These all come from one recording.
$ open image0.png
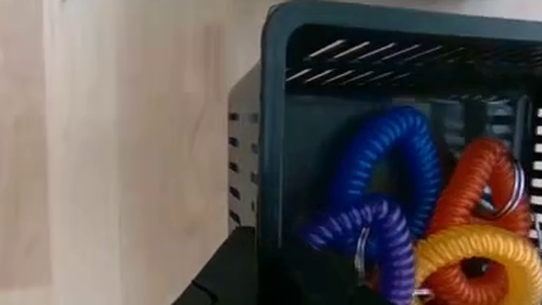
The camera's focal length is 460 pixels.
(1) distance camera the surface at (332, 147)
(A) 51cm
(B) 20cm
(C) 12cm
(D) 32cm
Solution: B
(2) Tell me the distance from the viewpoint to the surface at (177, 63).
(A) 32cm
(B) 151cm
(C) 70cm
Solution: A
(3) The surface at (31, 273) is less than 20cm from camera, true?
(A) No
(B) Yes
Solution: A
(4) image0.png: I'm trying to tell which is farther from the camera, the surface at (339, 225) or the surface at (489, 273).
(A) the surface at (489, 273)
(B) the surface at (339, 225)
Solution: A
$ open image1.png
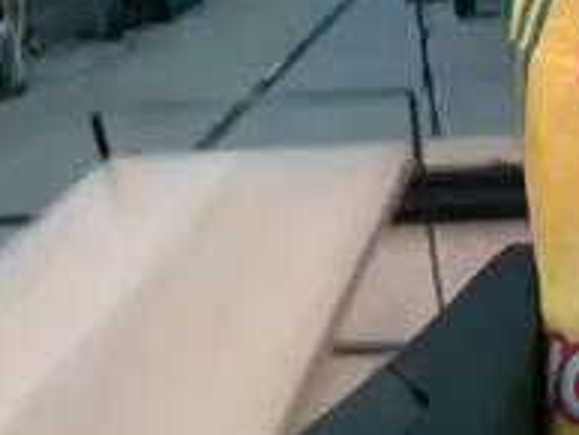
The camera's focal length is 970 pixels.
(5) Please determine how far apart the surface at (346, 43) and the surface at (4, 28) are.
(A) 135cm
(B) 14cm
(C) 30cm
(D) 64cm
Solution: A
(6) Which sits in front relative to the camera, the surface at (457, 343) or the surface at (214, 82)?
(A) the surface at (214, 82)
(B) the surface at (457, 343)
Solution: B
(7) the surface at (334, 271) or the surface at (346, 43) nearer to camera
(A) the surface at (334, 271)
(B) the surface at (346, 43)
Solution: A
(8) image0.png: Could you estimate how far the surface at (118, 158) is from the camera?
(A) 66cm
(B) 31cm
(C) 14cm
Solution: B
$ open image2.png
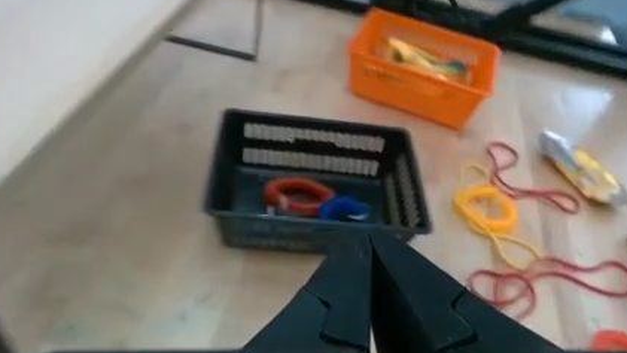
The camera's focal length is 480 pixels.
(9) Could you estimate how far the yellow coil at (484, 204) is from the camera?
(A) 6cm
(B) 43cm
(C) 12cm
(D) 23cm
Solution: B
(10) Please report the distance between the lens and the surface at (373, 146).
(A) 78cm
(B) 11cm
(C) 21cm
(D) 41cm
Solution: D
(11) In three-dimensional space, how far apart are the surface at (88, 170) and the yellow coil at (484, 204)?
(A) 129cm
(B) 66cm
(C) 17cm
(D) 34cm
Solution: D
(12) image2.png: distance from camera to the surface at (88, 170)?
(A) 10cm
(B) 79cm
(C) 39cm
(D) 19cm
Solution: C
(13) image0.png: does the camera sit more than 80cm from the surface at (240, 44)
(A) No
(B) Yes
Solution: A
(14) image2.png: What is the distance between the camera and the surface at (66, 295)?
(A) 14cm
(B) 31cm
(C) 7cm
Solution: B
